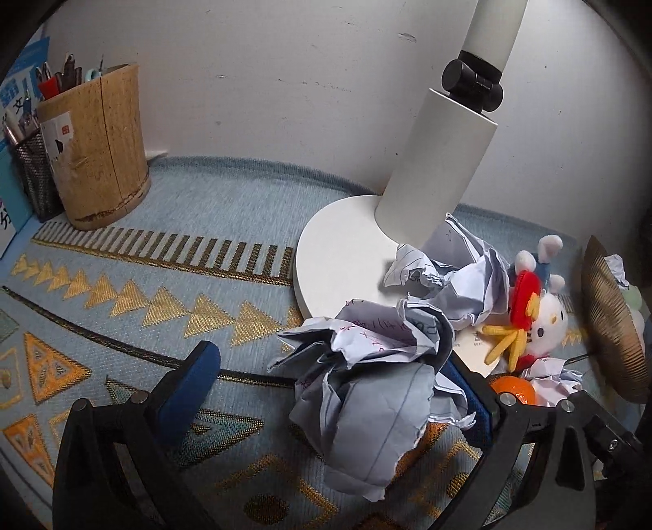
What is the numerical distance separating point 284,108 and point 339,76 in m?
0.06

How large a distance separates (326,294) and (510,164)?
244mm

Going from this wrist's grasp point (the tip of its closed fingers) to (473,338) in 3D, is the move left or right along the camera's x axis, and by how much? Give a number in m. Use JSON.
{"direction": "right", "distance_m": 0.095}

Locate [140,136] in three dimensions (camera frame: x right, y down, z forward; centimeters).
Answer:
(-15.7, -11.6, 14.6)

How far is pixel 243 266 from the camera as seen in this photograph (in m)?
0.18

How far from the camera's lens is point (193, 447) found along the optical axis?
96mm

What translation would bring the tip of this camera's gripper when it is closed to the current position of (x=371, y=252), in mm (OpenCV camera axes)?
(32, -50, 50)

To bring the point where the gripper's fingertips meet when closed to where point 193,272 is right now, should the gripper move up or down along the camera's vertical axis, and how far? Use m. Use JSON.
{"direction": "up", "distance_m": 0.036}

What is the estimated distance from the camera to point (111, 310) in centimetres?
12.8

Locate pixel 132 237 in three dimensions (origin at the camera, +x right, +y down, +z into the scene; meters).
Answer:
(-0.168, -0.031, 0.169)

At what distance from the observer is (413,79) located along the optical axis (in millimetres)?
156

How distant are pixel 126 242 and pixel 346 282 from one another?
7.32 inches

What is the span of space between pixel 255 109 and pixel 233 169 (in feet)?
0.23

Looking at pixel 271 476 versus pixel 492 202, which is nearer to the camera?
pixel 271 476

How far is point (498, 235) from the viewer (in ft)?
0.76

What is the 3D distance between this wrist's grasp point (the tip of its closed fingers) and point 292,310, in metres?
0.04

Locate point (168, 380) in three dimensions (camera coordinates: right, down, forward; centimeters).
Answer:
(-5.9, 4.0, 7.5)

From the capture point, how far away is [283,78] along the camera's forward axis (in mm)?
163

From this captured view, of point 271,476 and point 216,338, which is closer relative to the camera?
point 271,476

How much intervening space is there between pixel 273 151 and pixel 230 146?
0.04 metres

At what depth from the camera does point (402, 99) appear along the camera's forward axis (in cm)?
17.1

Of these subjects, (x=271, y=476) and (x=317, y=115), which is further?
(x=317, y=115)

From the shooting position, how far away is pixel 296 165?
232 mm

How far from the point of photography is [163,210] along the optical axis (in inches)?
7.61

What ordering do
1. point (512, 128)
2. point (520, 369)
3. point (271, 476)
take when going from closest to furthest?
point (271, 476)
point (520, 369)
point (512, 128)

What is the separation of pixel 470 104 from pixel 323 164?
5.90 inches

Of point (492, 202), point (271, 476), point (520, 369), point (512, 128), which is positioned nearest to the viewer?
point (271, 476)
